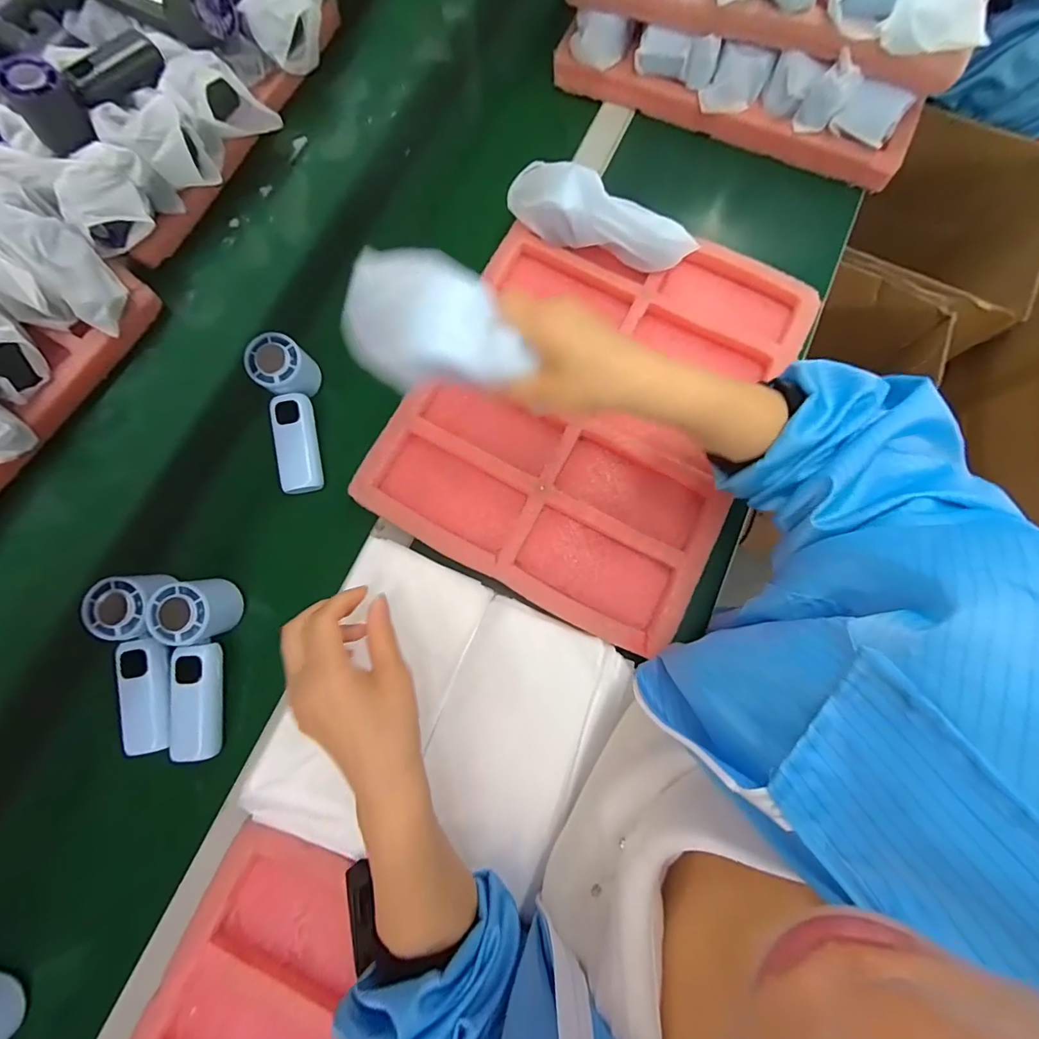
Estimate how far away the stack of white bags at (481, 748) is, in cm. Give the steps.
Edge pixels: (280, 717), (552, 847)
Physical size: about 25.2 cm
Size in pixels = sqrt((552 - 280)^2 + (847 - 717)^2) = 301 px
Focal length: about 470 px
Depth = focal length * physical size / size in pixels = 470 * 25.2 / 301 = 39.3 cm
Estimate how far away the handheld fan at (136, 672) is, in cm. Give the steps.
Edge pixels: (136, 575), (130, 756)
Physical size: about 16.4 cm
Size in pixels = sqrt((136 - 130)^2 + (756 - 575)^2) = 181 px
Depth = focal length * physical size / size in pixels = 470 * 16.4 / 181 = 42.6 cm
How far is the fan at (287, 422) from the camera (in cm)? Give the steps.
Edge pixels: (271, 332), (319, 490)
Physical size: about 17.1 cm
Size in pixels = sqrt((319 - 271)^2 + (490 - 332)^2) = 165 px
Depth = focal length * physical size / size in pixels = 470 * 17.1 / 165 = 48.7 cm
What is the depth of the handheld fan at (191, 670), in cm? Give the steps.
Edge pixels: (195, 581), (195, 762)
Physical size: about 16.7 cm
Size in pixels = 762 - 581 = 181 px
Depth = focal length * physical size / size in pixels = 470 * 16.7 / 181 = 43.4 cm
